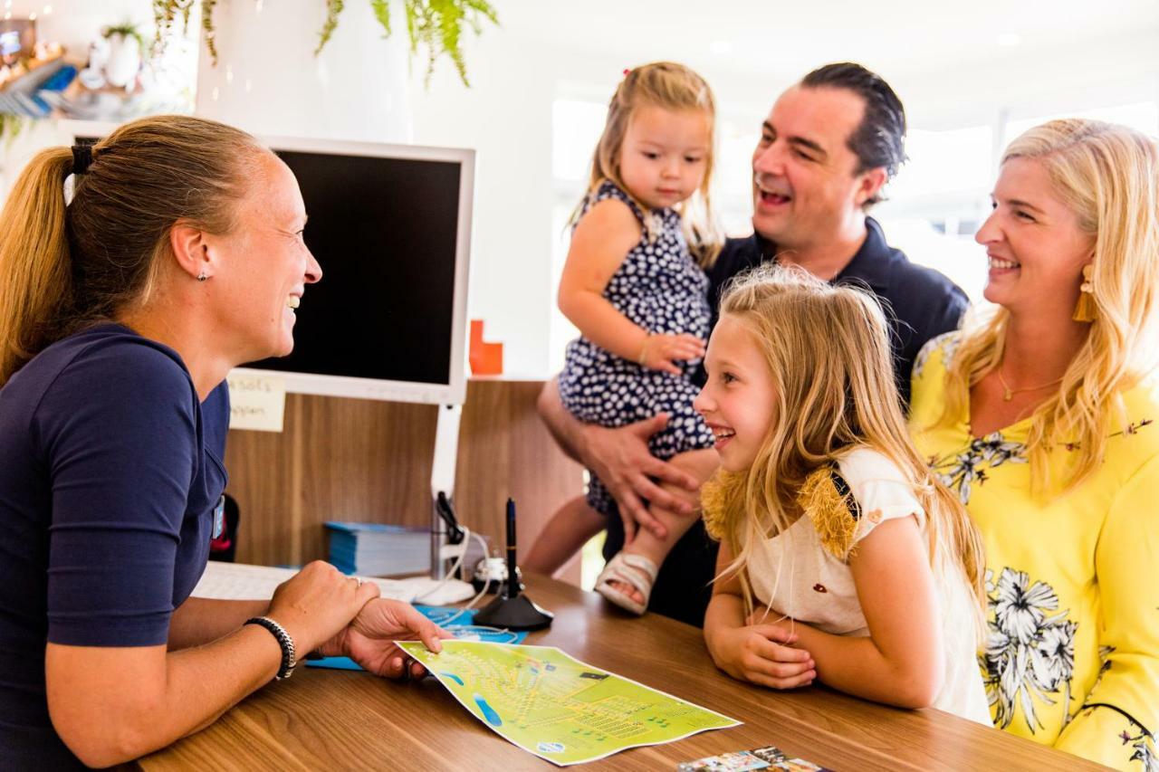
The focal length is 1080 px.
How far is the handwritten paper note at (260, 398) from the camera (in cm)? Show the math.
Edge pixels: (257, 373), (257, 431)
Actual size parallel to the image plane ~ 11.1 cm
Apparent size = 431 - 373 = 58 px
Distance from the camera = focal length * actual size / apparent size = 1080 * 11.1 / 58 = 206.7 cm
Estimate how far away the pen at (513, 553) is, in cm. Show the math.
Edge pixels: (510, 497), (514, 597)
Actual size parallel to the image plane ~ 15.6 cm
Apparent size = sqrt((514 - 510)**2 + (597 - 497)**2) = 100 px
Distance from the camera = focal length * actual size / apparent size = 1080 * 15.6 / 100 = 168.5 cm
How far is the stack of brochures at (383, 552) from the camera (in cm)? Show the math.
Edge pixels: (326, 546), (430, 552)
Actual size parallel to the image plane ~ 20.1 cm
Apparent size = sqrt((430 - 326)**2 + (552 - 546)**2) = 104 px
Distance from the camera = focal length * actual size / apparent size = 1080 * 20.1 / 104 = 208.7 cm
